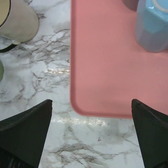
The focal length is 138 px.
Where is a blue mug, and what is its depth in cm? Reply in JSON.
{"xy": [164, 24], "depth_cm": 16.4}
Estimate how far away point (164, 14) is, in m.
0.158
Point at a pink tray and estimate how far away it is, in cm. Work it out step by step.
Location: (123, 80)
Edge pixels: (128, 8), (128, 118)
Apparent size = 118 − 8 = 110 px
Physical size ≈ 22.1 cm
Depth = focal length × physical size ÷ apparent size = 138 × 22.1 ÷ 110 = 27.7 cm
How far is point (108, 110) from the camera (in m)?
0.286
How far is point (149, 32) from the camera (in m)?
0.190
